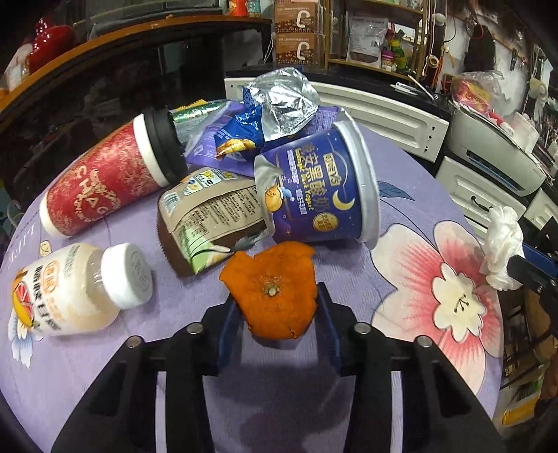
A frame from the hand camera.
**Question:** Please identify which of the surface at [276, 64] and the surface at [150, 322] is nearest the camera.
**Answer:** the surface at [150, 322]

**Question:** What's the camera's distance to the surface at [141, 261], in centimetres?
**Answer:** roughly 11.4 cm

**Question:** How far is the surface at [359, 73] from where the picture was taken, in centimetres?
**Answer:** roughly 57.5 cm

